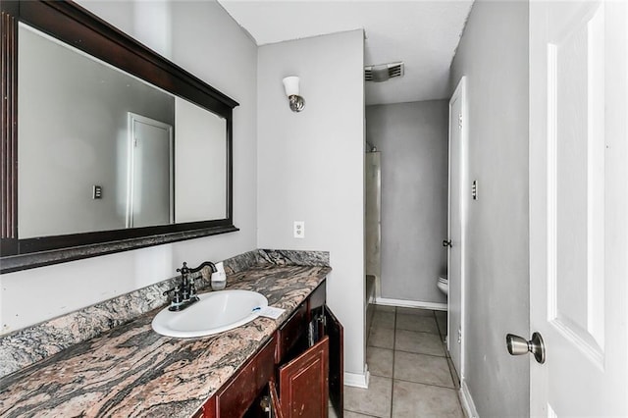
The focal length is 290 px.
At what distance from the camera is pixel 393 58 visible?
7.87 feet

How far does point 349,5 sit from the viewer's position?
1741mm

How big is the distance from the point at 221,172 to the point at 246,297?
0.78 meters

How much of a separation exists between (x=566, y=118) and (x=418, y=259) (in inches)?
124

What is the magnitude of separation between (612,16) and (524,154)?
0.71 meters

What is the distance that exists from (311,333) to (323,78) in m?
1.66

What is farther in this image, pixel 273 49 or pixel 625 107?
pixel 273 49

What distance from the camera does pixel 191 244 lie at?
1529 mm

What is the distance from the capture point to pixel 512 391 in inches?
46.2

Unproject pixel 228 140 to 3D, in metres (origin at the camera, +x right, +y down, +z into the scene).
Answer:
(-0.53, -0.42, 1.83)

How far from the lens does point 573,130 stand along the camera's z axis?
57cm

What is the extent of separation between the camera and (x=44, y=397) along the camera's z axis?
70cm

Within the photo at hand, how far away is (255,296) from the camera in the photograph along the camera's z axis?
1.39 meters

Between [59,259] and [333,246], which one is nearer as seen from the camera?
[59,259]

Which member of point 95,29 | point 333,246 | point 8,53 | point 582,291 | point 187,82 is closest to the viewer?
point 582,291

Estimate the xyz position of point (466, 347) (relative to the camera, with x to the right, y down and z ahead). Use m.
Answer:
(0.98, 0.90, 1.90)

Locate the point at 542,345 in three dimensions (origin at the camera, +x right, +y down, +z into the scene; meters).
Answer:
(0.53, 0.32, 0.68)

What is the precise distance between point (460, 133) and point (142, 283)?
2093 millimetres

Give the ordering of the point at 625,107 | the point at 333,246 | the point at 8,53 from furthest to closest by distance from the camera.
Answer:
the point at 333,246
the point at 8,53
the point at 625,107

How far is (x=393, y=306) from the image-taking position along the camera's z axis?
3.56m

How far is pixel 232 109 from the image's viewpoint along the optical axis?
6.14ft

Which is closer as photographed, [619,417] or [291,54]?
[619,417]

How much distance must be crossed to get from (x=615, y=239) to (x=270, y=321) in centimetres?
100
